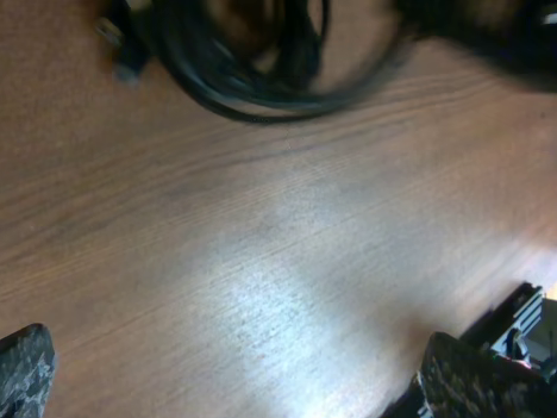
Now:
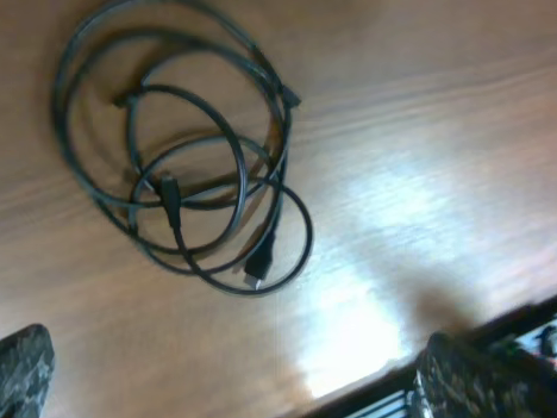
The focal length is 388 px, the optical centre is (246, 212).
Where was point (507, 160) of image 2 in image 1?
[470, 168]
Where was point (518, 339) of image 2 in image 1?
[492, 347]
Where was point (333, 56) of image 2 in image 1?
[330, 51]
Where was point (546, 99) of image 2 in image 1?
[493, 110]
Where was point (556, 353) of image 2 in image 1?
[523, 354]
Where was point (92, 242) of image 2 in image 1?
[47, 294]
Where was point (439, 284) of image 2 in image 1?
[425, 300]
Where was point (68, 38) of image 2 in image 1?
out of view
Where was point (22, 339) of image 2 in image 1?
on the gripper
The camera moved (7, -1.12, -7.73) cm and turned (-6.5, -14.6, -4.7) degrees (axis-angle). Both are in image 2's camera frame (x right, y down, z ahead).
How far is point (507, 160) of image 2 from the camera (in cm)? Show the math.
In image 1: (470, 168)
Lens distortion: small
Corrected for the turn = (470, 168) rotated by (6.5, 14.6, 4.7) degrees = (641, 135)
Parallax in x = 641 - 507 = 134 px
Pixels from centre = 641 - 246 = 395 px
Depth = (focal length * move right - pixels from centre * move ahead) / parallax = (388 * 7 - 395 * (-7.73)) / 134 = (2716 - (-3053.35)) / 134 = 5769.35 / 134 = 43.1 cm
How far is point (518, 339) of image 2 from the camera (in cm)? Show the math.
In image 1: (492, 347)
Lens distortion: small
Corrected for the turn = (492, 347) rotated by (6.5, 14.6, 4.7) degrees = (632, 351)
Parallax in x = 632 - 518 = 114 px
Pixels from centre = 632 - 246 = 386 px
Depth = (focal length * move right - pixels from centre * move ahead) / parallax = (388 * 7 - 386 * (-7.73)) / 114 = (2716 - (-2983.78)) / 114 = 5699.78 / 114 = 50.0 cm
